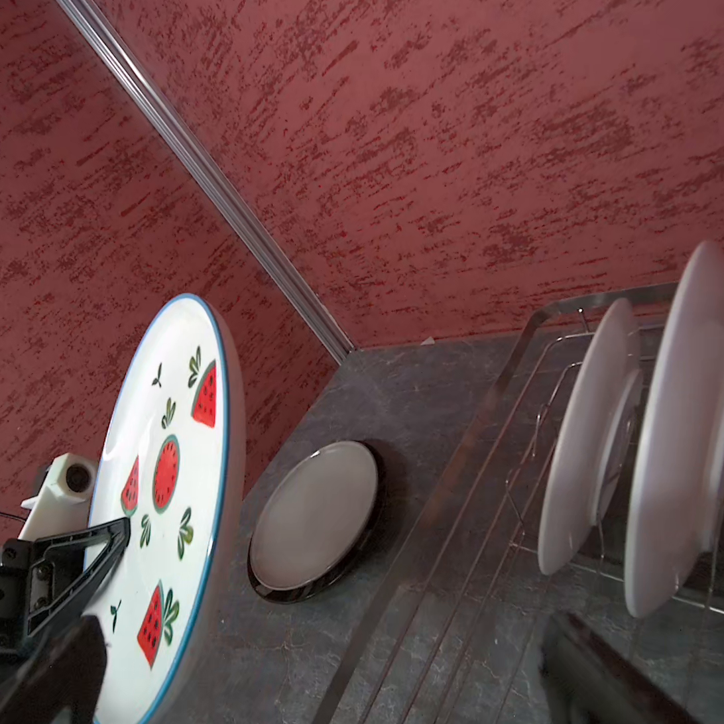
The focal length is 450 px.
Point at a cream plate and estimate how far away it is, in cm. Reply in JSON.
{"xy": [597, 429], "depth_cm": 24.6}
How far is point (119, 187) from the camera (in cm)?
71.9
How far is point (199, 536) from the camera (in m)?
0.19
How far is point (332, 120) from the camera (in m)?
0.56
